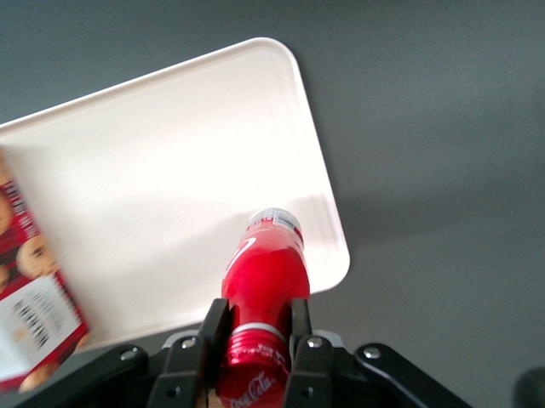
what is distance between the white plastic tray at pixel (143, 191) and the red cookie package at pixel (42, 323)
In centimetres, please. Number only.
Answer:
16.4
